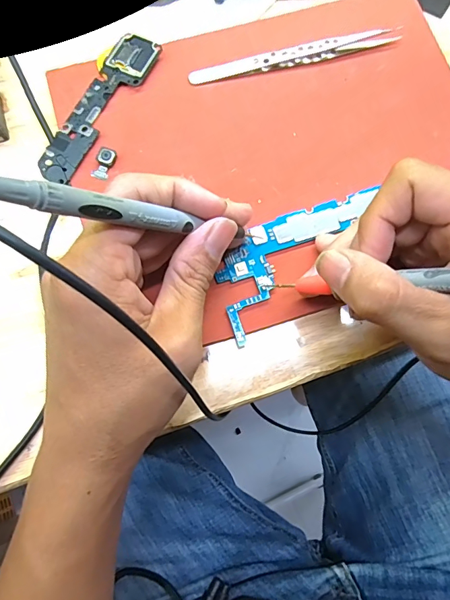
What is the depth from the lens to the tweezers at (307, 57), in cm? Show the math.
Edge pixels: (189, 81), (393, 33)
Physical size parallel to the image plane ~ 13.2 cm
Size in the image = sqrt((393 - 189)**2 + (81 - 33)**2) = 210 px
Focal length ~ 410 px
Depth = focal length * physical size / size in the image = 410 * 13.2 / 210 = 25.8 cm
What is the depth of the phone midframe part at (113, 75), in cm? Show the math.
Edge pixels: (146, 39), (45, 178)
Physical size parallel to the image plane ~ 10.6 cm
Size in the image = sqrt((146 - 45)**2 + (178 - 39)**2) = 172 px
Depth = focal length * physical size / size in the image = 410 * 10.6 / 172 = 25.3 cm
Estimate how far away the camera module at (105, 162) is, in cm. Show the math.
Edge pixels: (110, 148), (98, 179)
Physical size parallel to the image plane ~ 1.9 cm
Size in the image = sqrt((110 - 98)**2 + (179 - 148)**2) = 33 px
Depth = focal length * physical size / size in the image = 410 * 1.9 / 33 = 23.6 cm
